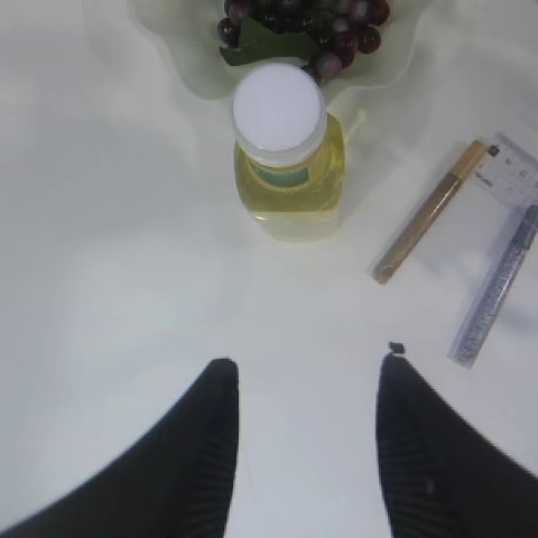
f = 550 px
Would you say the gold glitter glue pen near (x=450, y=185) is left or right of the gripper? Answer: From the hand's current position, the gold glitter glue pen near (x=450, y=185) is to the right.
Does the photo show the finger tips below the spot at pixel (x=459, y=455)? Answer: No.
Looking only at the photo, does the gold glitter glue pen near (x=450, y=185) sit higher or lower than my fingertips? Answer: The gold glitter glue pen near (x=450, y=185) is higher in the photo.
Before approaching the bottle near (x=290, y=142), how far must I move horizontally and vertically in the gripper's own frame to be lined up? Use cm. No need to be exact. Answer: The alignment correction needed for the bottle near (x=290, y=142) in the gripper frame is 1 centimetre left and 3 centimetres up.
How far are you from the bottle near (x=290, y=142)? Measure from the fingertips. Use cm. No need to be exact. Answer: Distance from the claw tips to the bottle near (x=290, y=142) is estimated at 13 centimetres.
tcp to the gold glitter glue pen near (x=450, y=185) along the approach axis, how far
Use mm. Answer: Looking down the gripper's axis, the fingertips are behind the gold glitter glue pen near (x=450, y=185) by 305 millimetres.
